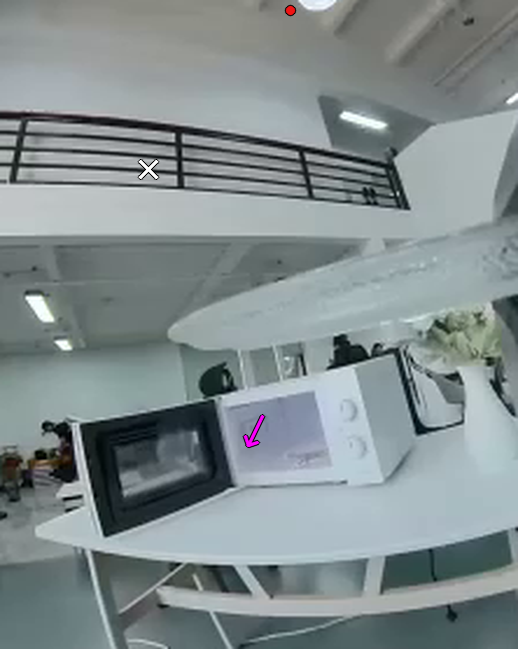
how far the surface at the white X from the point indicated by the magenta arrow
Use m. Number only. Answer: 3.08
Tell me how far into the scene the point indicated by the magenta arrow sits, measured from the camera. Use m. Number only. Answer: 0.96
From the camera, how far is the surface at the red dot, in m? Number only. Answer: 3.69
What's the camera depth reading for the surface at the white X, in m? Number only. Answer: 3.23
